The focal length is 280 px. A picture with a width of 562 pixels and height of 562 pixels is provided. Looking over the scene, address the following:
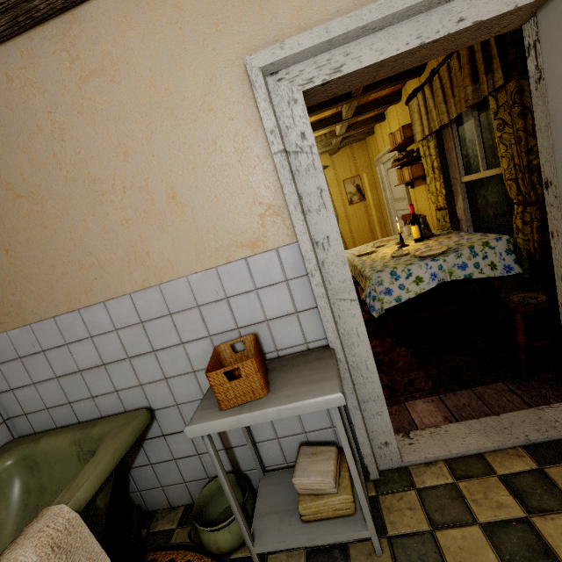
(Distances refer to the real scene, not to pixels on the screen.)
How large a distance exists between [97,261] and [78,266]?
0.41 feet

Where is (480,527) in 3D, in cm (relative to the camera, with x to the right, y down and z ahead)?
(92, 113, 129)

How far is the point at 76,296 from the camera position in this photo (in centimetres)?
163

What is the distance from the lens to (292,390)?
123 cm

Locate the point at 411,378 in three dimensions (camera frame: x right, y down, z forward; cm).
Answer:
(112, 83, 241)

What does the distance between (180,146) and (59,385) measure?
165 centimetres

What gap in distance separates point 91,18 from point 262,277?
1451 millimetres

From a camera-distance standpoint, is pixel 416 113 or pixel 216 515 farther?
pixel 416 113

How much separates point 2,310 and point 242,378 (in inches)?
63.2

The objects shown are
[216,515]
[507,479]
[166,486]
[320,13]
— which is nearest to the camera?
[320,13]

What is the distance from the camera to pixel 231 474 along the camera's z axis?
69.7 inches

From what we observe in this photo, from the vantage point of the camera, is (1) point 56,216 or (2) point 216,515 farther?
(2) point 216,515

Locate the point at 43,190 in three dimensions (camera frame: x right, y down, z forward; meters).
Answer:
(-1.28, -0.48, 1.51)

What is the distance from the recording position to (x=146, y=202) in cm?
147

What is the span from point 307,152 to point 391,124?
14.6 feet

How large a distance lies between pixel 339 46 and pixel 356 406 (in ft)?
5.81

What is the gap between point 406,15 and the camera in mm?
1184

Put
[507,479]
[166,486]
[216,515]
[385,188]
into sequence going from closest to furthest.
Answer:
[507,479] < [216,515] < [166,486] < [385,188]

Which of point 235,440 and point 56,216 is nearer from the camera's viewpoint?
point 56,216

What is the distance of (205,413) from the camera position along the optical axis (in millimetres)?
1263

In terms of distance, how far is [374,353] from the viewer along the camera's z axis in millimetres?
2973

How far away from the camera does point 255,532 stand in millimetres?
1423

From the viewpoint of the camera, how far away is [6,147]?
58.1 inches
